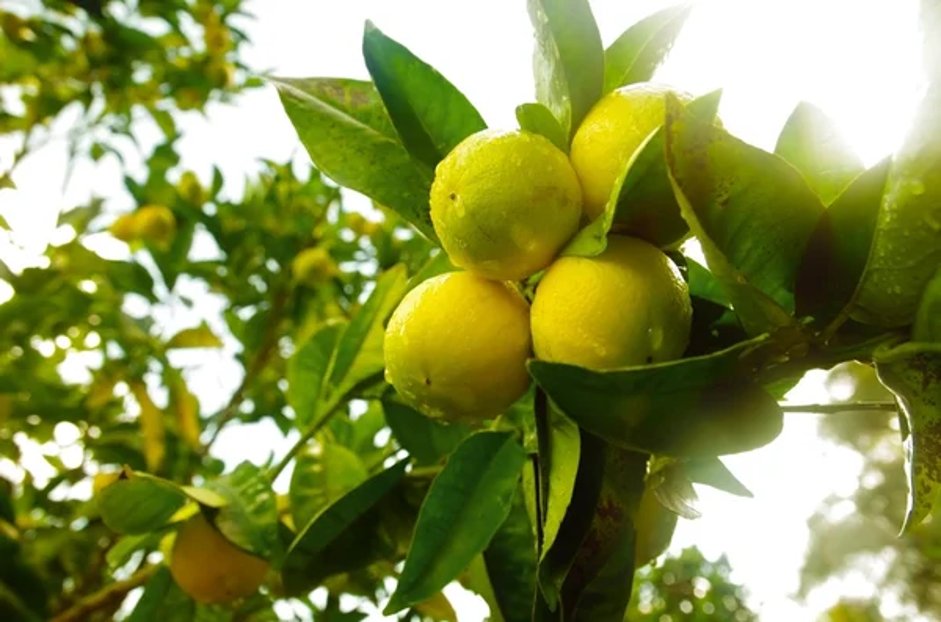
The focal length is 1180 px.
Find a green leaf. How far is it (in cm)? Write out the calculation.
Position in the image: (670, 405)
Endpoints: (538, 383), (780, 411)
Span in pixels = √((780 − 538)² + (411 − 383)²) = 244 px
Physical span ≈ 8.6 cm
Distance from the camera = focal length × physical span / span in pixels = 1180 × 8.6 / 244 = 41.6 cm
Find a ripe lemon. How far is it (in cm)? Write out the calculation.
Position in the image: (612, 307)
Endpoints: (532, 320), (689, 296)
Span in pixels = √((689 − 532)² + (320 − 296)²) = 159 px
Physical span ≈ 5.9 cm
Distance from the camera = focal length × physical span / span in pixels = 1180 × 5.9 / 159 = 43.8 cm
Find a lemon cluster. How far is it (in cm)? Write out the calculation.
Position in the image: (519, 243)
Endpoints: (428, 415), (664, 86)
Span in pixels = √((664 − 428)² + (415 − 86)²) = 405 px
Physical span ≈ 15.9 cm
Distance from the camera = focal length × physical span / span in pixels = 1180 × 15.9 / 405 = 46.3 cm
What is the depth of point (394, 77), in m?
0.500
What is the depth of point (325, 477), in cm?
66.3
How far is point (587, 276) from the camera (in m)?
0.444
